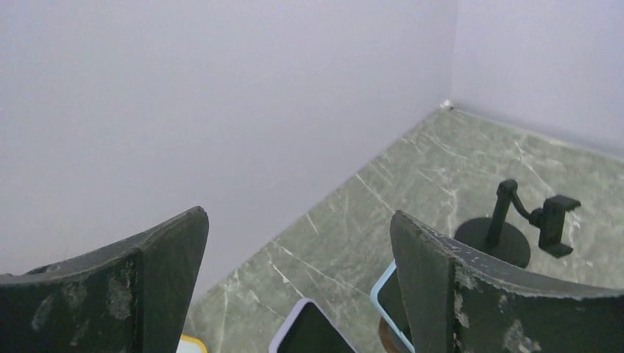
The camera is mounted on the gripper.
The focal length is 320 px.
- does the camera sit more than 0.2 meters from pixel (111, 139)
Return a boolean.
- True
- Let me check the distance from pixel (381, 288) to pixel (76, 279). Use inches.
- 13.8 inches.
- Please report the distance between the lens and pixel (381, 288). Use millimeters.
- 374 millimeters.
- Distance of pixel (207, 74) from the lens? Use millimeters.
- 428 millimeters.
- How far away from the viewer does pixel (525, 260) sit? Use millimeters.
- 488 millimeters.
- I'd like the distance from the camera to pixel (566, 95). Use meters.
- 0.655 meters.
